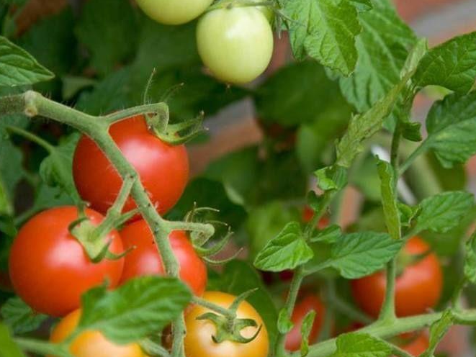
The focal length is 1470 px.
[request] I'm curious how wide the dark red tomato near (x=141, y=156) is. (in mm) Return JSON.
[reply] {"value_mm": 43}
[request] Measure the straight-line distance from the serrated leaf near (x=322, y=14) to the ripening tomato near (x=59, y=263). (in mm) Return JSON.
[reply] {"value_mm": 135}
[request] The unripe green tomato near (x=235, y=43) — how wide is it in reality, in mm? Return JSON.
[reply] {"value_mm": 30}
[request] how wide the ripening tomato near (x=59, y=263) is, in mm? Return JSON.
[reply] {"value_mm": 42}
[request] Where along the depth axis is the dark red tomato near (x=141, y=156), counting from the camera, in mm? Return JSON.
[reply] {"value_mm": 545}
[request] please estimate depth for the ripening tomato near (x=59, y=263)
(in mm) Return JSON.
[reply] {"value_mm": 522}
